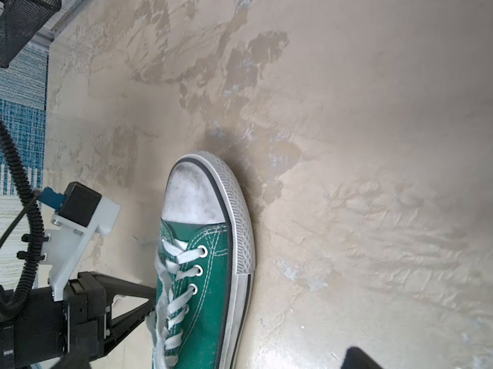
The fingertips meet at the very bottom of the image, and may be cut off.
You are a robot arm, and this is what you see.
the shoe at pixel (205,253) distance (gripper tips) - 12 cm
